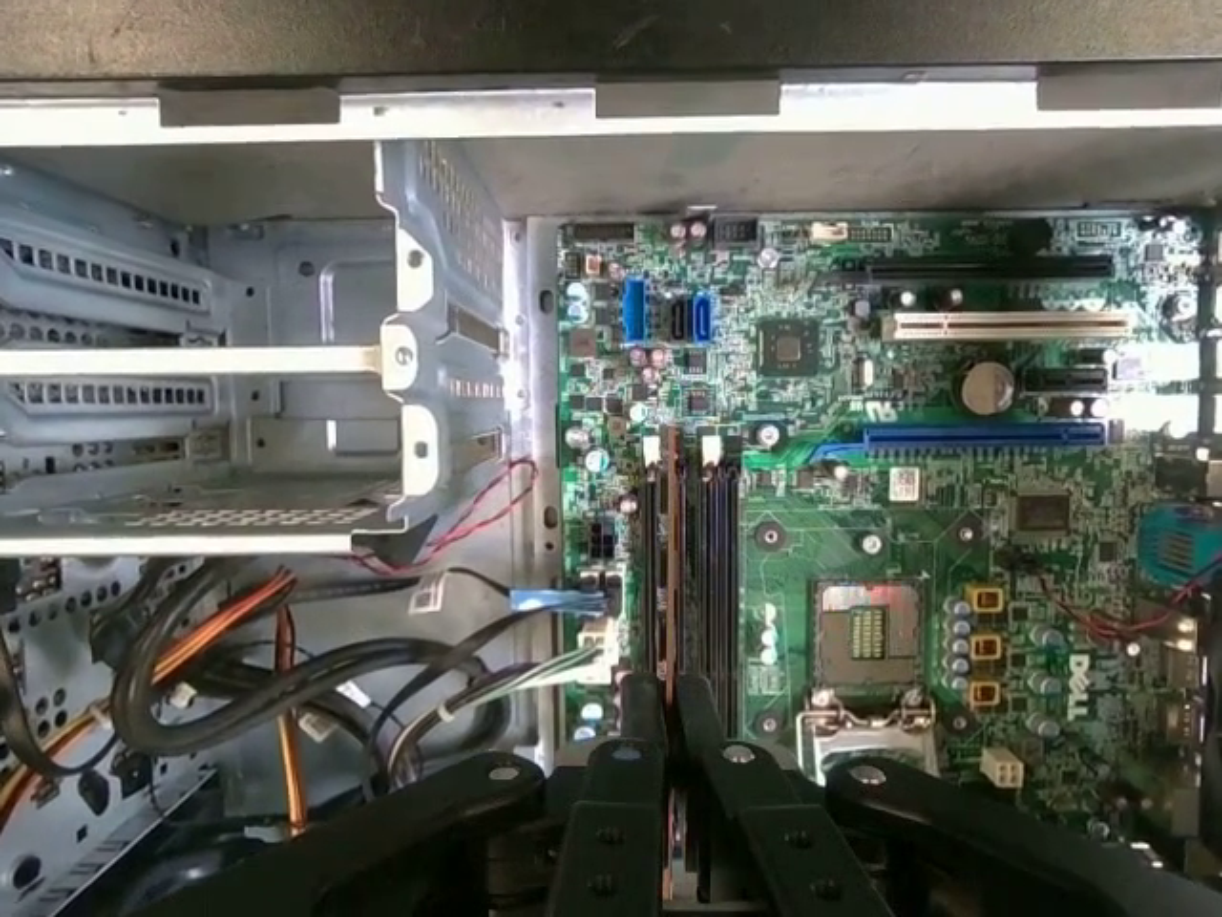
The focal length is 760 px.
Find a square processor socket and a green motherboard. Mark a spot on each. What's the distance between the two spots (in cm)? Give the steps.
Square processor socket: at (867, 621), depth ≈ 29.3 cm
Green motherboard: at (863, 444), depth ≈ 28.5 cm
Gap across the image ≈ 6.9 cm
Depth gap = 29.3 − 28.5 = 0.8 cm
Distance = √(gap across the image² + depth gap²) = √(6.9² + 0.8²) = 6.9 cm
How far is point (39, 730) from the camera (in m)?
0.228
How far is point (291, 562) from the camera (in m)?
0.301
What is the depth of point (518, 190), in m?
0.253
